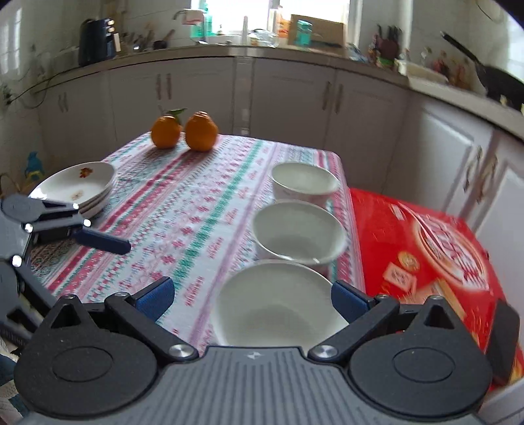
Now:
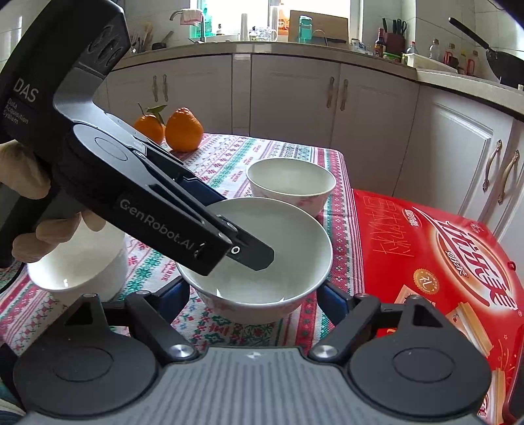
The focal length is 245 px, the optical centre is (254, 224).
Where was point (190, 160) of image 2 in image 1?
[208, 159]
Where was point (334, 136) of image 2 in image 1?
[328, 136]
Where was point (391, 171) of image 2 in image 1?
[381, 170]
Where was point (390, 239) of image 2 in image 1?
[379, 229]
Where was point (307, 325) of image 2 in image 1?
hidden
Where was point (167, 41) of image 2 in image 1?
[168, 39]
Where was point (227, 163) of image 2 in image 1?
[242, 163]
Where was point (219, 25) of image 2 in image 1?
[220, 26]
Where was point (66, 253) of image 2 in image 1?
hidden
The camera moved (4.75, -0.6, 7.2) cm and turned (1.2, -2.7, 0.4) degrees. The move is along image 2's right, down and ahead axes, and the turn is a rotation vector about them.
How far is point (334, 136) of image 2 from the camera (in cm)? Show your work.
Match in image 1: (328, 136)
Lens distortion: too large to triangulate
Depth ~ 100.8 cm
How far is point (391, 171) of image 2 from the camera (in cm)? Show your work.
Match in image 1: (381, 170)
Lens distortion: too large to triangulate
Depth ~ 102.9 cm
